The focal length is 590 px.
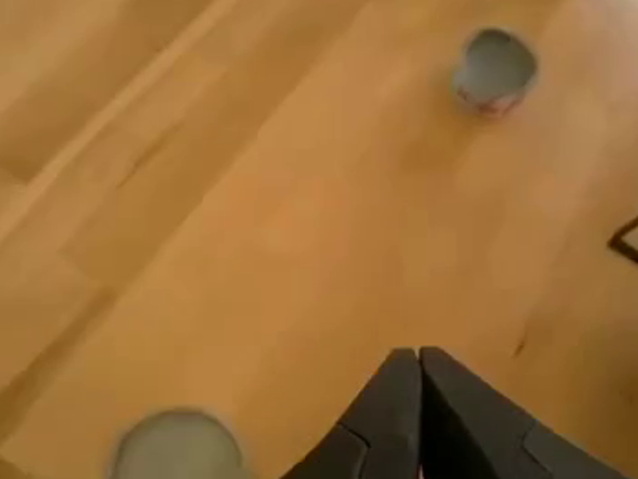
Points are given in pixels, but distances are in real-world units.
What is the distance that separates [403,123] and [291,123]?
88mm

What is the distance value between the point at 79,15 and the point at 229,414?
1.016 ft

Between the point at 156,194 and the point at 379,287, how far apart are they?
16.3cm

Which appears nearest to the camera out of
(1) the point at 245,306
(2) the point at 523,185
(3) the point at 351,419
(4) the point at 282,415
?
(3) the point at 351,419

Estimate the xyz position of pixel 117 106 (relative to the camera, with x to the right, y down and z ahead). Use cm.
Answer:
(-14.0, -9.2, 42.6)

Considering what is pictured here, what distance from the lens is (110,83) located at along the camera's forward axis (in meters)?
0.432

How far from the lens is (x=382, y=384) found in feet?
0.284

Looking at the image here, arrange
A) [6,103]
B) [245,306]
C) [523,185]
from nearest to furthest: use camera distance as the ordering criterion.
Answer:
[245,306]
[6,103]
[523,185]

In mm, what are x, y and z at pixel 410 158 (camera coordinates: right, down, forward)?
(70, -62, 453)

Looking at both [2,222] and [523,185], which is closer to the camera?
[2,222]

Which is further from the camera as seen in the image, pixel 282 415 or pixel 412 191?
pixel 412 191

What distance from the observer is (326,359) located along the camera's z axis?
37.9 centimetres

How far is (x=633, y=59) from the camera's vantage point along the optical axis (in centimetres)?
54.3

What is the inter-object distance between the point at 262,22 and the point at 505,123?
211mm

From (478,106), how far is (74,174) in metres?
0.305

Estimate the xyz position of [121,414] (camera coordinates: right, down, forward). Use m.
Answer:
(-0.114, 0.102, 0.346)

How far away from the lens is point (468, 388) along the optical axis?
0.084 meters

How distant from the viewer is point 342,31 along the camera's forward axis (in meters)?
0.489

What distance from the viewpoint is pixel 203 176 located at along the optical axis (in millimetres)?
416

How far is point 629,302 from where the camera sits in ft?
1.430

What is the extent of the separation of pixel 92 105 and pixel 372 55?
217mm

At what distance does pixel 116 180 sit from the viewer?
404 millimetres
